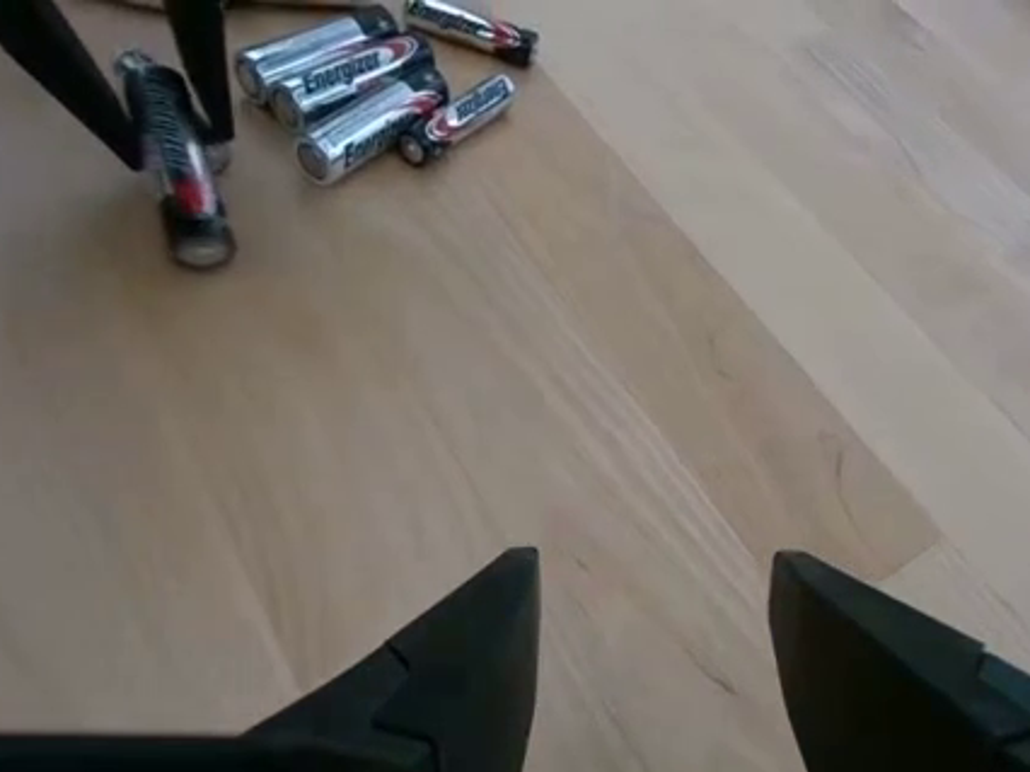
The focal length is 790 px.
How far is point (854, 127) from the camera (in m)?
0.281
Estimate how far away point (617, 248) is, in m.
0.219
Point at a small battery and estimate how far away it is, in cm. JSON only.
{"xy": [310, 95], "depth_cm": 20.9}
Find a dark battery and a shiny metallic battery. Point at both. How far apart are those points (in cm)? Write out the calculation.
Dark battery: pixel (155, 93), depth ≈ 18.7 cm
Shiny metallic battery: pixel (477, 107), depth ≈ 22.7 cm
Offset in the image plane ≈ 7.3 cm
Depth offset = 22.7 − 18.7 = 4.0 cm
Straight-line distance = √(offset in the image plane² + depth offset²) = √(7.3² + 4.0²) = 8.3 cm
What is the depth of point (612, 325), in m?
0.202
